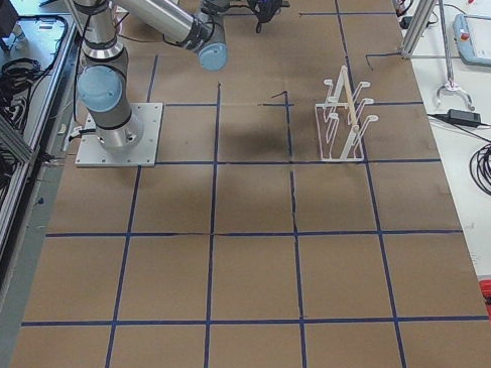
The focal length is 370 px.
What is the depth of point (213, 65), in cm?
96.6
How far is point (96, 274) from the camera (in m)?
1.007
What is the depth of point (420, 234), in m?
1.055
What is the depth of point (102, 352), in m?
0.912
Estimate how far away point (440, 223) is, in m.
1.067
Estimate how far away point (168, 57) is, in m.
1.415
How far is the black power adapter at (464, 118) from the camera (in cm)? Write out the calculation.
Edge pixels: (448, 115), (480, 120)
Real size: about 11.2 cm
Apparent size = sqrt((480 - 448)^2 + (120 - 115)^2) = 32 px
Distance from the camera = focal length * real size / apparent size = 370 * 11.2 / 32 = 129.5 cm
